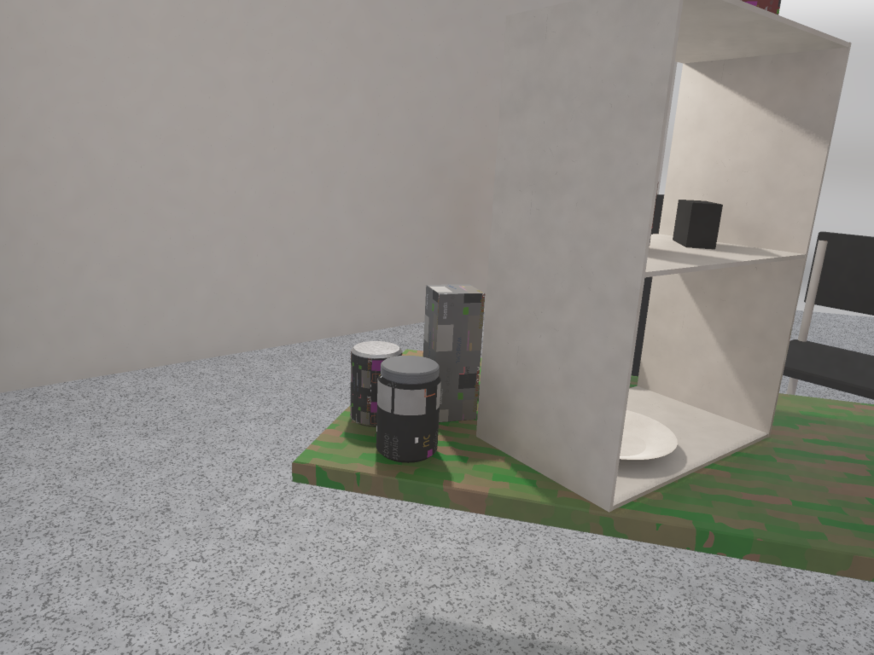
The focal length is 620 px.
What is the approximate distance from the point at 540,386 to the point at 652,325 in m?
0.391

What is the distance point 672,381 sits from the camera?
3.417ft

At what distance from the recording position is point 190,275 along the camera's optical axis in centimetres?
296.8

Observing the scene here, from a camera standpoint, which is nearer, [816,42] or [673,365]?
[816,42]

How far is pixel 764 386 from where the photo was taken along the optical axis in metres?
0.920

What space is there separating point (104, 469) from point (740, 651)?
1884 mm

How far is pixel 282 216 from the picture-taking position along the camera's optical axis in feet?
10.520

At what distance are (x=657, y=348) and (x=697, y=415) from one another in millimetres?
136

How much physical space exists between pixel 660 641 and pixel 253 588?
958 mm

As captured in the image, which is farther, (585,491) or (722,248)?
(722,248)

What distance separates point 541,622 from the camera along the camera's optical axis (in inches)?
56.33

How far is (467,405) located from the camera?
92.3cm

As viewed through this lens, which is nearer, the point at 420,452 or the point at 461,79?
the point at 420,452

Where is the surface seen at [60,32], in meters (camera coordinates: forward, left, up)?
(2.418, 1.477, 1.156)

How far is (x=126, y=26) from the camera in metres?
2.559

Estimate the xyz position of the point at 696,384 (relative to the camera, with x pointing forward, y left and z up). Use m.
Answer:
(1.007, -0.424, -0.093)

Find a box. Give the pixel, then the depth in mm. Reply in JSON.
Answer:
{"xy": [455, 345], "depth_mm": 891}

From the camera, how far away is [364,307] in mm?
3689
